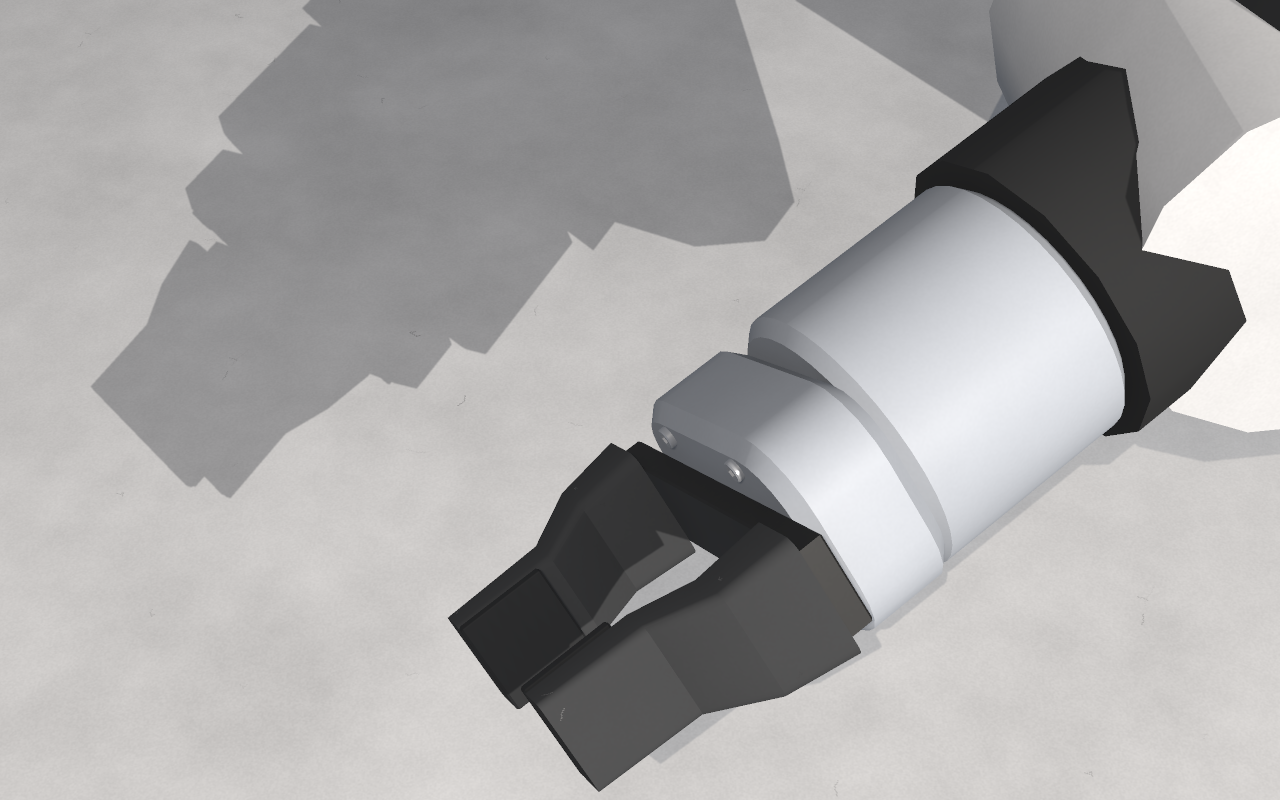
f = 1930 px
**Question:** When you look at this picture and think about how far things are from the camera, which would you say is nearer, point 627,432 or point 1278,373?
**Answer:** Of point 627,432 and point 1278,373, the lower depth value goes to point 1278,373.

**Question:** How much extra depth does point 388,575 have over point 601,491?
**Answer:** The distance from the camera to point 388,575 exceeds that to point 601,491 by 12.7cm.

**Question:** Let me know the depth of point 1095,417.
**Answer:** From the viewpoint of this photo, point 1095,417 is 39.7cm away.

